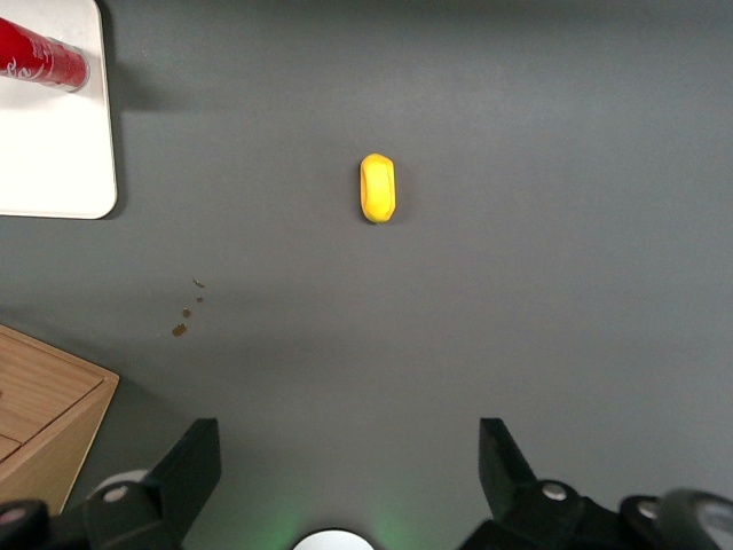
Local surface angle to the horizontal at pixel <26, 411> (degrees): 89
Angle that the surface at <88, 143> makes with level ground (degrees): 1
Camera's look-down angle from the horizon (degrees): 76
